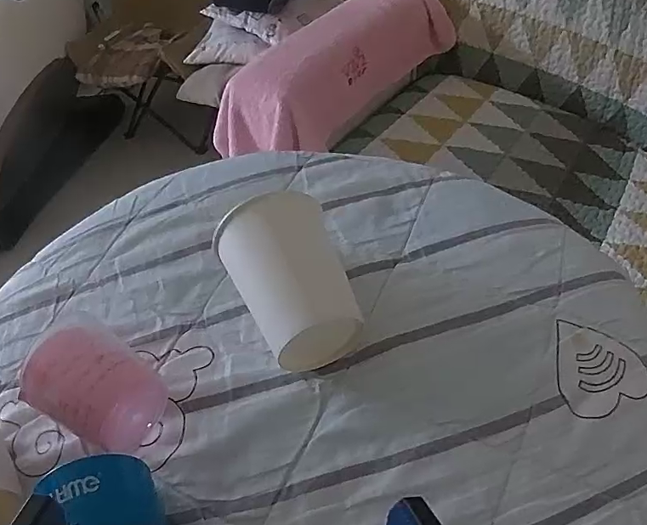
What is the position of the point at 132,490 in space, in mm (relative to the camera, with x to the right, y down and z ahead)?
(-87, 104, 213)

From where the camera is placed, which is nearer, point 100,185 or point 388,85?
point 388,85

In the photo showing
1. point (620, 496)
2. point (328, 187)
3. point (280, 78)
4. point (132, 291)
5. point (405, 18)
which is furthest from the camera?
point (405, 18)

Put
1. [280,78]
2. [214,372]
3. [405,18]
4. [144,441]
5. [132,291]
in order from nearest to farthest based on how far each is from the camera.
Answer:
[144,441]
[214,372]
[132,291]
[280,78]
[405,18]

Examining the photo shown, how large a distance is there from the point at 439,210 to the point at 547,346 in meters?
0.13

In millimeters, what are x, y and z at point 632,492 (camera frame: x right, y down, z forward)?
(169, 107, 222)

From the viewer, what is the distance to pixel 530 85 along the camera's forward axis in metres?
1.08

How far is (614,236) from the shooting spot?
2.604 ft

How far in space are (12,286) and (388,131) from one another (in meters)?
0.79

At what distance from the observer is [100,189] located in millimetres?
1694

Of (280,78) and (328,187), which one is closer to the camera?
(328,187)

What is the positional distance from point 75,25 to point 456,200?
1.82 meters

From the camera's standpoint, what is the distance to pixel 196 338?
1.063 ft

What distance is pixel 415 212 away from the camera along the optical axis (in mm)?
374

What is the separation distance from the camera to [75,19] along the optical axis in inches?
65.06

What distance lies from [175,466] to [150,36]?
169.6cm

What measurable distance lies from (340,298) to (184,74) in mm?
1254

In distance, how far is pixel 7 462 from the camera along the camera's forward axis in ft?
0.79

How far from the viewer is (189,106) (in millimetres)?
1847

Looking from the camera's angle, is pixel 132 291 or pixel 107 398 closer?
pixel 107 398

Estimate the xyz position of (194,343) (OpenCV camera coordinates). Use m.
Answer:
(-0.081, 0.051, 0.322)

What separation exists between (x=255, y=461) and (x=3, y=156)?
5.210 ft

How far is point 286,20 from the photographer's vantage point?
1222 millimetres
